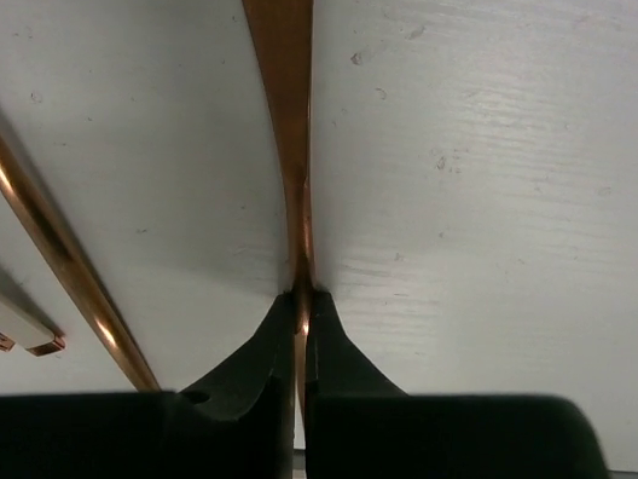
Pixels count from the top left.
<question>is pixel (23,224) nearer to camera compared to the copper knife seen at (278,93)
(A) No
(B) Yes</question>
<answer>A</answer>
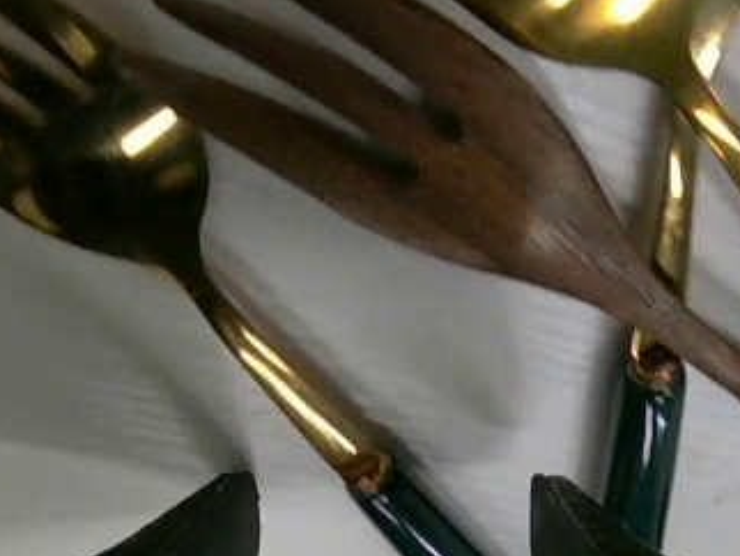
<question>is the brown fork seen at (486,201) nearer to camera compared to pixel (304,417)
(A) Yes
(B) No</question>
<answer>A</answer>
